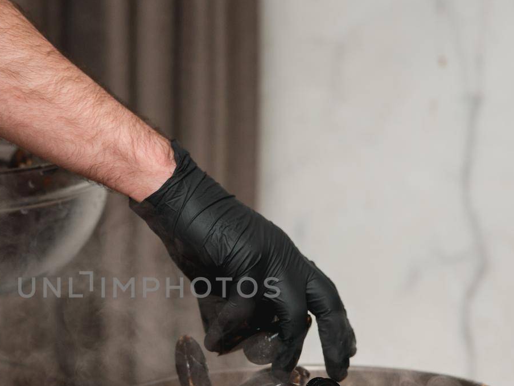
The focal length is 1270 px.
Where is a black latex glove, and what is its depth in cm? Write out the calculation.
Position in the image: (239, 257)
Endpoints: (160, 188), (346, 370)
Apparent size = sqrt((346 - 160)**2 + (370 - 188)**2) = 260 px
Actual size ~ 18.3 cm
Depth = focal length * actual size / apparent size = 1270 * 18.3 / 260 = 89.4 cm
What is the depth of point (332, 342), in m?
0.90
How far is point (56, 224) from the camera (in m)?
1.03
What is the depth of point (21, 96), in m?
0.85
